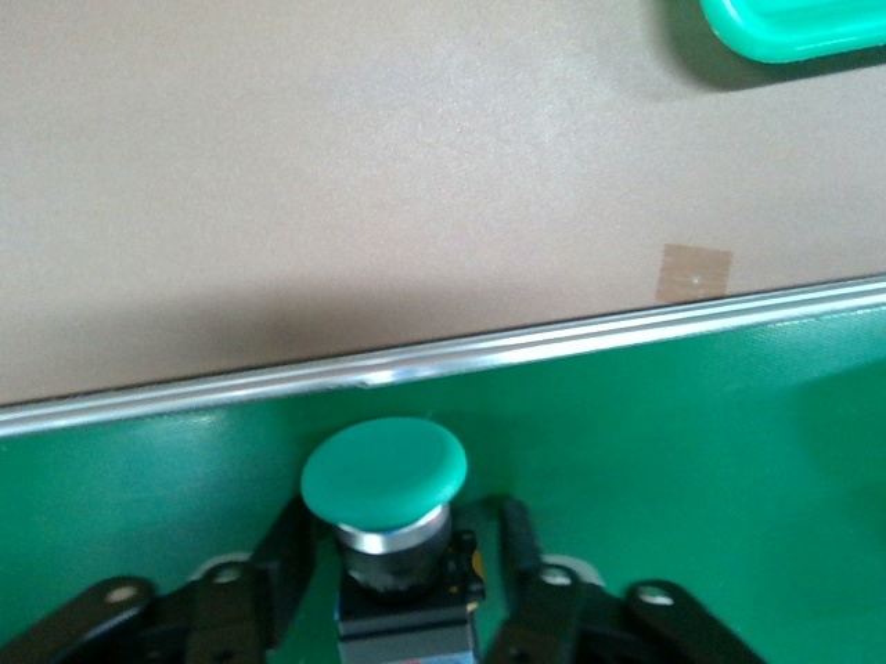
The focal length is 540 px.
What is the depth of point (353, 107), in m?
0.194
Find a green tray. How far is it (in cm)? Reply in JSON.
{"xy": [770, 31], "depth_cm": 17.5}
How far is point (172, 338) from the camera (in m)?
0.206
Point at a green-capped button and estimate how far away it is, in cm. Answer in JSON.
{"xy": [377, 476], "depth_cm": 12.8}
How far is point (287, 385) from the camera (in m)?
0.145
